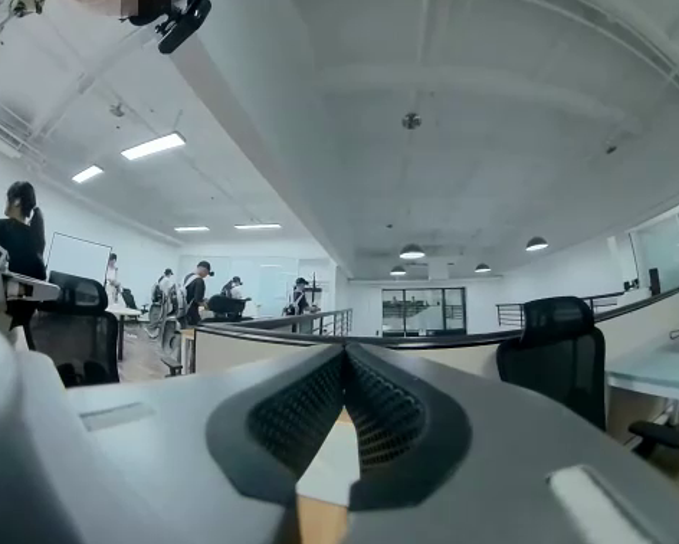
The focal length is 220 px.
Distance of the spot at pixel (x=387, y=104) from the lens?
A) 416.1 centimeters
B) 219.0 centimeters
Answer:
B
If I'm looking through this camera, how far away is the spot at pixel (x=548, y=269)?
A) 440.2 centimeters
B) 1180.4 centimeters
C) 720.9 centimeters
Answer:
A
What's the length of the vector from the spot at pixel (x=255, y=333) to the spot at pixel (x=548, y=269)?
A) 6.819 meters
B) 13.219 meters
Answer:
A
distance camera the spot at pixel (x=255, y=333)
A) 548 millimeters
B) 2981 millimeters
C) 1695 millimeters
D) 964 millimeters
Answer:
D
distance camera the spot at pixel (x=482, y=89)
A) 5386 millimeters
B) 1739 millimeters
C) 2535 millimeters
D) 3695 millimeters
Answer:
B
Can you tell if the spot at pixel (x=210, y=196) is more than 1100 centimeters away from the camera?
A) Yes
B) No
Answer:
B
